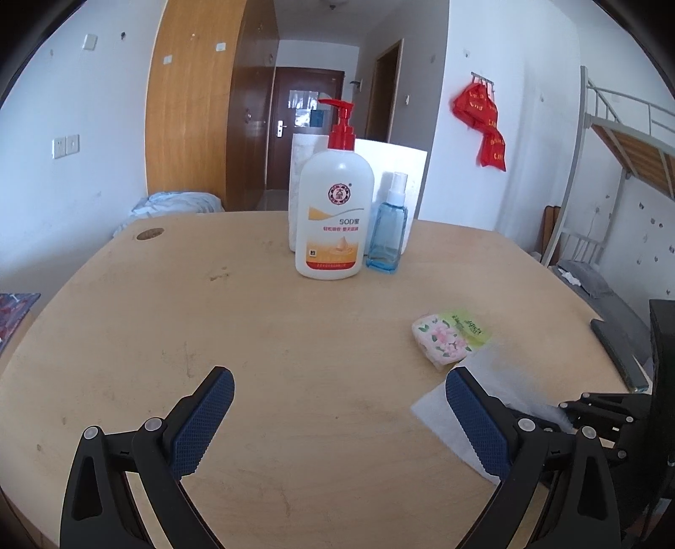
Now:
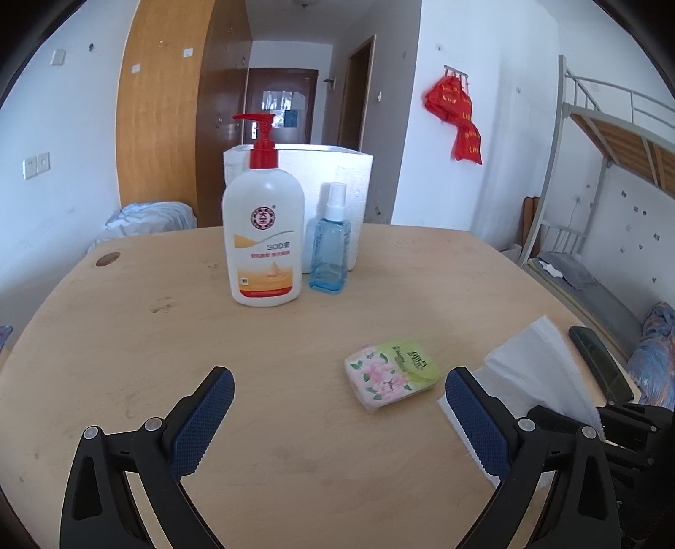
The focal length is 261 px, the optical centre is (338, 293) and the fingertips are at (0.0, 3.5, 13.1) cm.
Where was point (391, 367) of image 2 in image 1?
[453, 332]
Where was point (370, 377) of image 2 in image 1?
[437, 338]
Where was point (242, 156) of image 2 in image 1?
[312, 139]
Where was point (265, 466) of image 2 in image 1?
[347, 418]
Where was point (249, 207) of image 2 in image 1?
[327, 183]
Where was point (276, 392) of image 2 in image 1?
[349, 352]
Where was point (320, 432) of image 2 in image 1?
[395, 386]
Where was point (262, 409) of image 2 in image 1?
[335, 366]
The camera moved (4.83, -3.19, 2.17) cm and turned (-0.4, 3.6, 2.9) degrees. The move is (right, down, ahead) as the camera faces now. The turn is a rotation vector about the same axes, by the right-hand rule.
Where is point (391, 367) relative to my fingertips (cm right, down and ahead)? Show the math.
Match in image 1: (453, 332)
Lens distortion: too large to triangulate
Depth ~ 20.2 cm
Right of the camera ~ 4.3 cm
Down from the camera ~ 6.0 cm
Offset = (right, down, depth) - fingertips = (4.3, 6.0, 20.2) - (0.0, 3.5, 13.1) = (4.3, 2.5, 7.1) cm
Between the fingers? no
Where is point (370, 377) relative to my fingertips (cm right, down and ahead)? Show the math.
Match in image 1: (437, 338)
Lens distortion: too large to triangulate
Depth ~ 19.4 cm
Right of the camera ~ 2.5 cm
Down from the camera ~ 6.5 cm
Offset = (right, down, depth) - fingertips = (2.5, 6.5, 19.4) - (0.0, 3.5, 13.1) = (2.5, 3.0, 6.3) cm
Between the fingers? no
